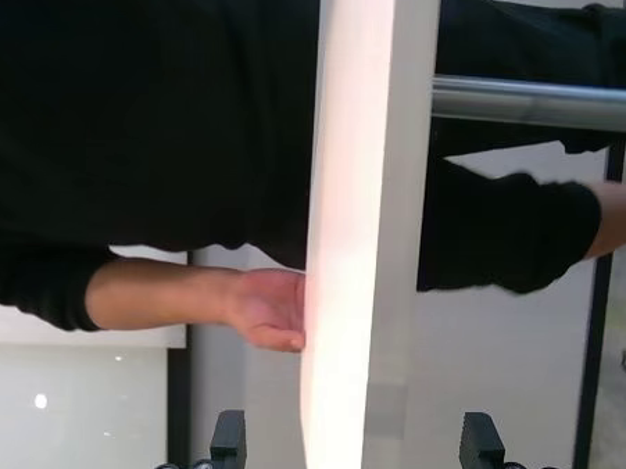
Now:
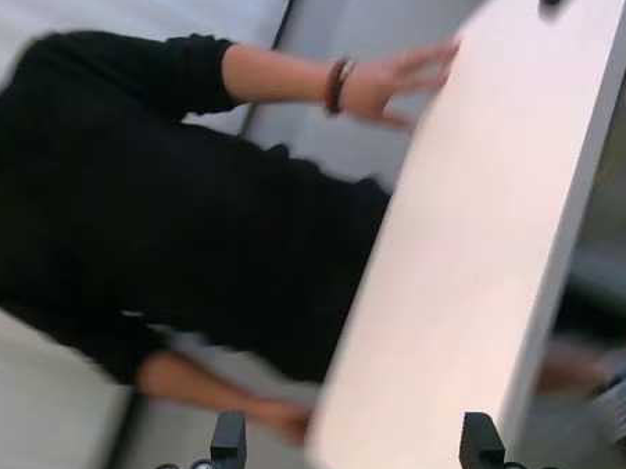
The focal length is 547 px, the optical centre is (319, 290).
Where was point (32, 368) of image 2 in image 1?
[75, 365]
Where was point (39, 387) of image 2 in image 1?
[89, 381]
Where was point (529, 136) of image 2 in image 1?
out of view
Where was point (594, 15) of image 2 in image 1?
out of view
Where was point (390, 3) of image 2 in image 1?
out of view
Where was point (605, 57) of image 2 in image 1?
out of view
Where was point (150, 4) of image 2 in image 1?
out of view
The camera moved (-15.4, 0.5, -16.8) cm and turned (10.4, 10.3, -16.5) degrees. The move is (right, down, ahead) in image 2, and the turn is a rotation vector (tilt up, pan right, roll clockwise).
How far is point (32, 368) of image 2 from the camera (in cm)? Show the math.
Match in image 1: (75, 365)
Lens distortion: small
Corrected for the turn = (75, 365) rotated by (-10.4, -10.3, 16.5) degrees = (-93, 383)
Shift in x = -93 - 32 = -125 px
Pixels from centre = -93 - 319 = -412 px
Depth = (focal length * move right - pixels from centre * move ahead) / shift = (547 * (-15.4) - (-412) * (-16.8)) / (-125) = (-8423.8 - 6921.6) / (-125) = -15345.4 / (-125) = 122.8 cm
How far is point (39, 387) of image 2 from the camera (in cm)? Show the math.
Match in image 1: (89, 381)
Lens distortion: small
Corrected for the turn = (89, 381) rotated by (-10.4, -10.3, 16.5) degrees = (-84, 405)
Shift in x = -84 - 39 = -123 px
Pixels from centre = -84 - 319 = -403 px
Depth = (focal length * move right - pixels from centre * move ahead) / shift = (547 * (-15.4) - (-403) * (-16.8)) / (-123) = (-8423.8 - 6770.4) / (-123) = -15194.2 / (-123) = 123.5 cm
